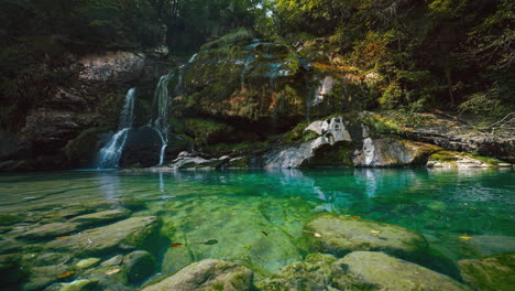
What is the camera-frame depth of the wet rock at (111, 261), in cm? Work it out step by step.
Edges: (100, 265), (123, 257)
Physical span across the view ≈ 17.4 cm
Span in pixels = √((123 − 100)² + (265 − 257)²) = 24 px
Focal length ≈ 220 px
Distance = focal length × physical span / span in pixels = 220 × 17.4 / 24 = 159.5 cm
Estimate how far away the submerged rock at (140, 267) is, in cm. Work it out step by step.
Edges: (138, 250), (138, 284)
Physical span across the view ≈ 24.5 cm
Span in pixels = 284 − 250 = 34 px
Distance = focal length × physical span / span in pixels = 220 × 24.5 / 34 = 158.5 cm
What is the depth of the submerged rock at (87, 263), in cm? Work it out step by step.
Edges: (74, 265), (100, 260)
Physical span across the view ≈ 18.8 cm
Span in pixels = √((100 − 74)² + (265 − 260)²) = 26 px
Distance = focal length × physical span / span in pixels = 220 × 18.8 / 26 = 159.1 cm
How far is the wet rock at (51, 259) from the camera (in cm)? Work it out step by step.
Edges: (32, 260), (70, 256)
Physical span across the view ≈ 27.9 cm
Span in pixels = √((70 − 32)² + (260 − 256)²) = 38 px
Distance = focal length × physical span / span in pixels = 220 × 27.9 / 38 = 161.5 cm
